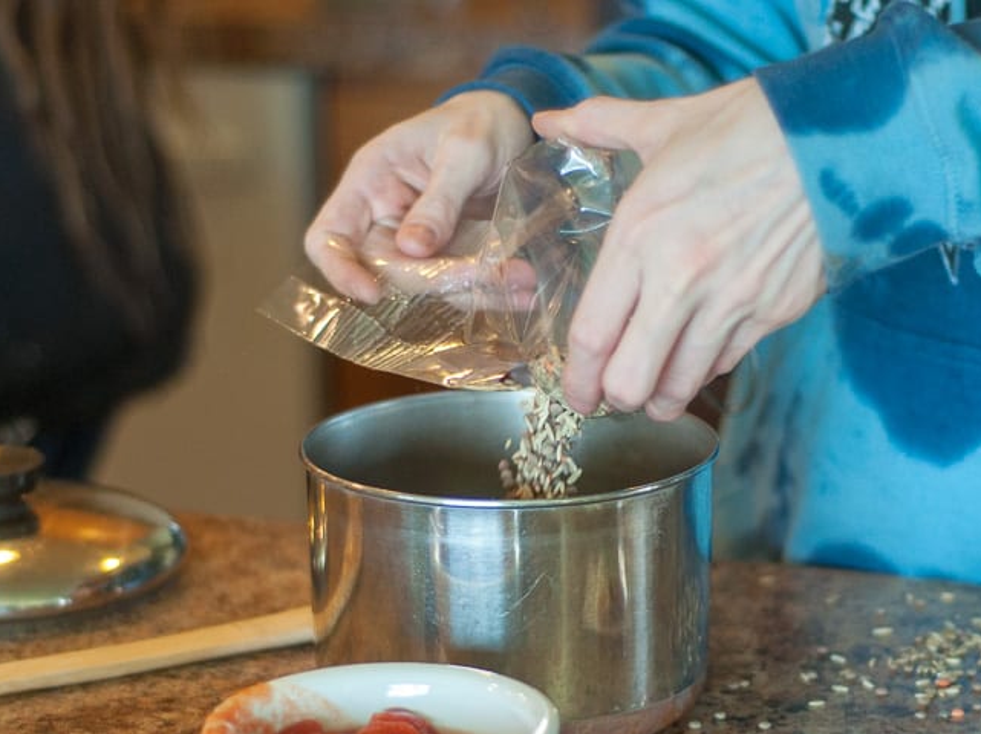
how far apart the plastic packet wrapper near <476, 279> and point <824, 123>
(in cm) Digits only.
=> 18.3
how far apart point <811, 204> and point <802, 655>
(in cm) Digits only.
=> 23.9
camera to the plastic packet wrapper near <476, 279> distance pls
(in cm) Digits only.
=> 114.5
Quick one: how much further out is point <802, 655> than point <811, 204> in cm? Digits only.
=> 15.9
